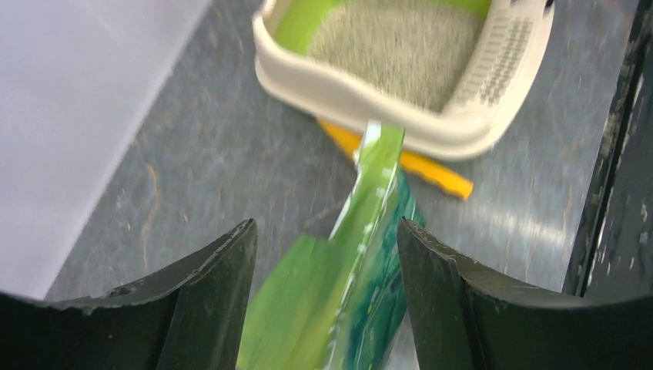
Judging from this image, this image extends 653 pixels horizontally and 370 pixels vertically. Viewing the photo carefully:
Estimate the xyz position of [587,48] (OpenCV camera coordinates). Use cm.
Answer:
(36.4, -19.5, 46.9)

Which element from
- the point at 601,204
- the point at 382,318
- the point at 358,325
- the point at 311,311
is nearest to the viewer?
the point at 311,311

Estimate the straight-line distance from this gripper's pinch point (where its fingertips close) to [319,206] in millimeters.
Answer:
340

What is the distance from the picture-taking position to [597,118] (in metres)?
0.441

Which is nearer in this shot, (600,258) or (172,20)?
(600,258)

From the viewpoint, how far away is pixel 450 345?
0.282ft

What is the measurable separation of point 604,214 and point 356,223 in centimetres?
35.1

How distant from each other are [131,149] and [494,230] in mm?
607

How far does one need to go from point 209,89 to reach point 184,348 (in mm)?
590

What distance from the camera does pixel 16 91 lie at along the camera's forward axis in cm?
44.1

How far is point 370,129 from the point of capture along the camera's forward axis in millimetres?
294

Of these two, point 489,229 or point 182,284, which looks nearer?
point 182,284

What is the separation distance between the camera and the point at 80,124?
1.726ft

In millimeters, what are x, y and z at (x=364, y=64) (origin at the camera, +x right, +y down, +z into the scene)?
(50, -185, 505)

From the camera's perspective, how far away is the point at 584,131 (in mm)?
440

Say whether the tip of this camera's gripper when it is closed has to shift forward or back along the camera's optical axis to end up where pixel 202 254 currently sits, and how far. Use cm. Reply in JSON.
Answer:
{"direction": "back", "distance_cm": 4.6}

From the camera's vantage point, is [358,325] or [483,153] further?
[483,153]

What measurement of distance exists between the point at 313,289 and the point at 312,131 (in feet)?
1.026

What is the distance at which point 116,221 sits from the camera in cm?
55.7

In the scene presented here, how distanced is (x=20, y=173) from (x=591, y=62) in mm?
828

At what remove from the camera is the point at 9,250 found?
0.492m

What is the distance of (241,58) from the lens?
1.961 ft

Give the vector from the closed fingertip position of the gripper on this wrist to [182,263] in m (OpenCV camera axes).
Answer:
(-0.042, 0.004, -0.054)

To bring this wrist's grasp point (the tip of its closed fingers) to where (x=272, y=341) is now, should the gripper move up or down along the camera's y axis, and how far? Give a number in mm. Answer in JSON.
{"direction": "down", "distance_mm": 104}

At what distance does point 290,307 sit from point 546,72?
0.475 m

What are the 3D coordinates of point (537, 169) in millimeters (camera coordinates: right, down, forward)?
(273, -22, 439)

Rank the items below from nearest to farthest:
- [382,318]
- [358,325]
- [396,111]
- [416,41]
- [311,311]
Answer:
[311,311], [358,325], [382,318], [396,111], [416,41]
